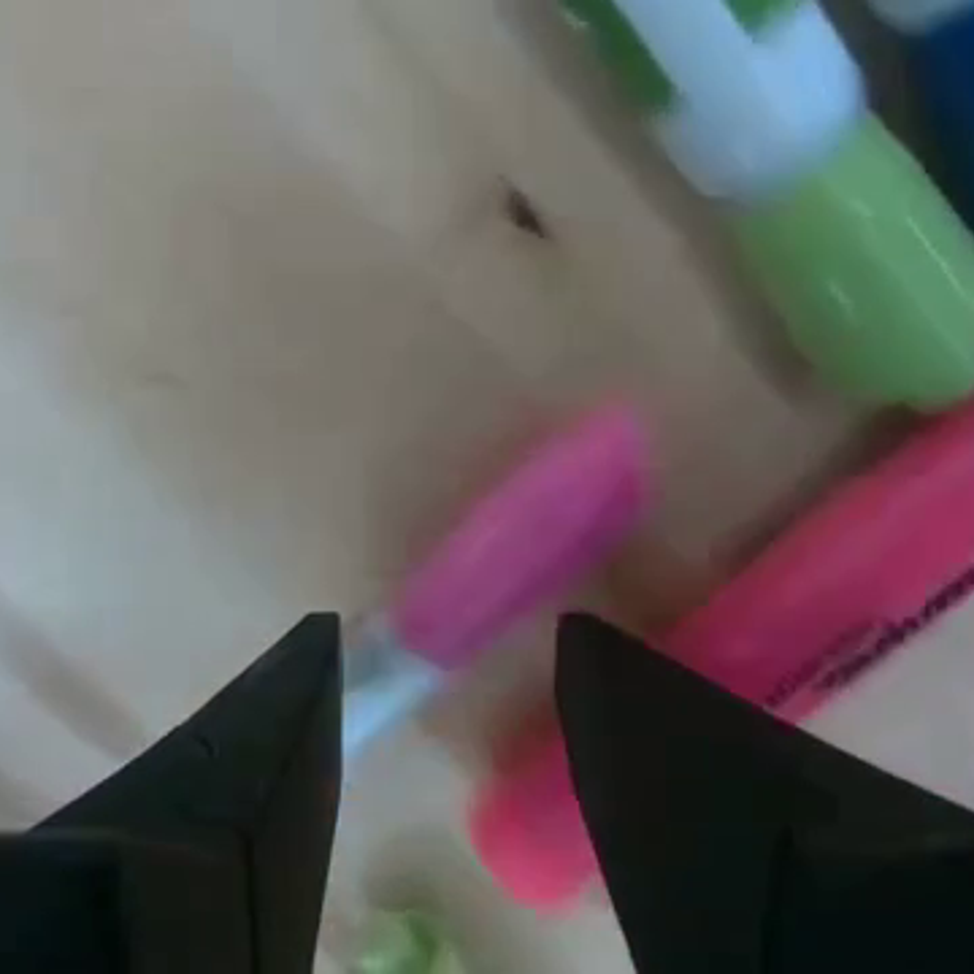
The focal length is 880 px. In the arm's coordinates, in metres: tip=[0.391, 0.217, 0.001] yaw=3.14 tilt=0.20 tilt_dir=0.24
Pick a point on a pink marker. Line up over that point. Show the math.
Pink marker: pixel (526, 531)
Spot straight below the gripper: (451, 628)
Error right in the image: about 0.008 m
Error up in the image: about 0.014 m
Image right, in the arm's axes = (cos(yaw), sin(yaw)) = (cos(3.14), sin(3.14)) = (-1.000, 0.002)
Image up, in the arm's axes = (-sin(yaw), cos(yaw)) = (-0.002, -1.000)
Move = error right * image right + error up * image up = 0.008 * (-1.000, 0.002) + 0.014 * (-0.002, -1.000) = (-0.008, -0.014) m
Goal = tip + move = (0.391, 0.217) + (-0.008, -0.014) = (0.383, 0.203) m
Distance to move = sqrt((-0.008)^2 + (-0.014)^2) = 0.016 m
Lined up already (within 0.02 m)? 0.016 < 0.02, so yes
